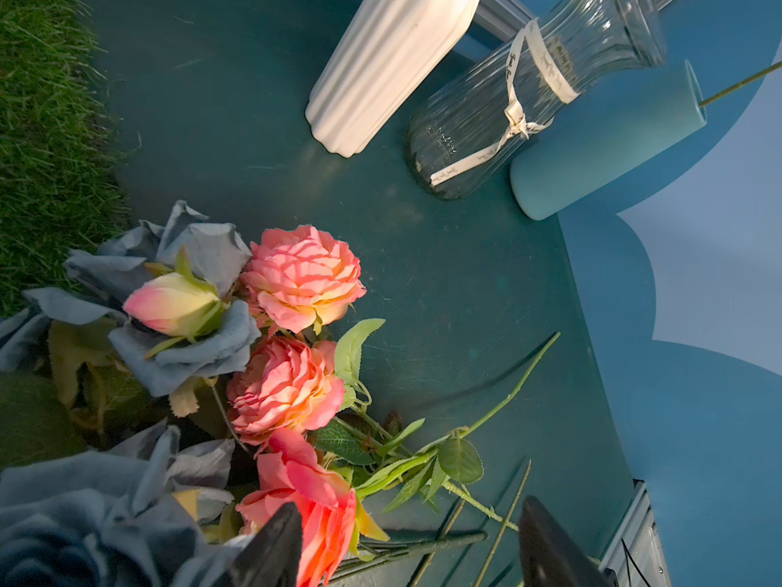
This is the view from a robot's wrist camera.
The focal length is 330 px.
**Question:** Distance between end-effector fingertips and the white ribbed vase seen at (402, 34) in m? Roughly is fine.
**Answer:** 0.24 m

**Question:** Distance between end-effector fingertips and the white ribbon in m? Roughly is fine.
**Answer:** 0.31 m

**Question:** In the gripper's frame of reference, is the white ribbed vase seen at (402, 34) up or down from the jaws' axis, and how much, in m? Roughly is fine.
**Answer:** up 0.14 m

